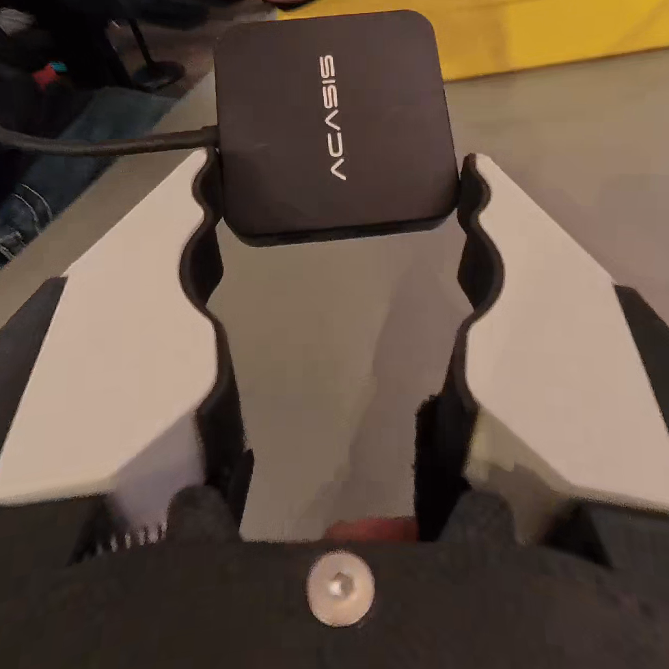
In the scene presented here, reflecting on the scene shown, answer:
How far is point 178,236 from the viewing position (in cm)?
9.8

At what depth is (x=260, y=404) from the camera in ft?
0.76

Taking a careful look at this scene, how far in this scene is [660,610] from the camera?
0.181 ft

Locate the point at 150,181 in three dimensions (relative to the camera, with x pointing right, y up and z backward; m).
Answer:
(-0.123, 0.104, -0.353)

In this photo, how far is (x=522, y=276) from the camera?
92 mm

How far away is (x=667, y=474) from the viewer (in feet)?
0.22

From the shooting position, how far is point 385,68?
0.14 meters

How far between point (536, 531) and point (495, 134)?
286 millimetres

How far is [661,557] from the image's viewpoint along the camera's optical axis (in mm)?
62

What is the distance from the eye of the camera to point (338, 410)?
22.4 cm

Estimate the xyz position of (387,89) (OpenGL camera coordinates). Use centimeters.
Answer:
(1.4, 6.5, -13.4)

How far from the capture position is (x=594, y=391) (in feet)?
0.25

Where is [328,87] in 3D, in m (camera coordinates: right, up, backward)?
(-0.002, 0.065, -0.134)
